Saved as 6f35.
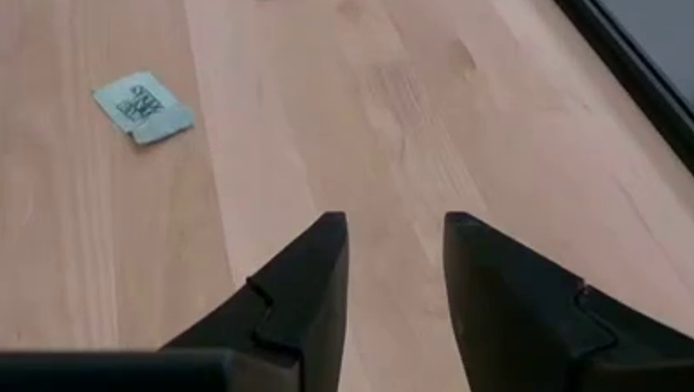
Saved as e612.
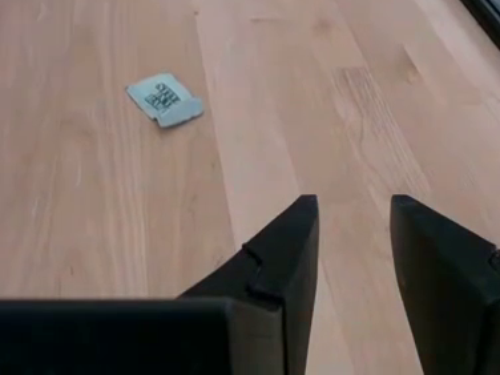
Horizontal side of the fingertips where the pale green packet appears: left
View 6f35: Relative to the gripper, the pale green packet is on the left.
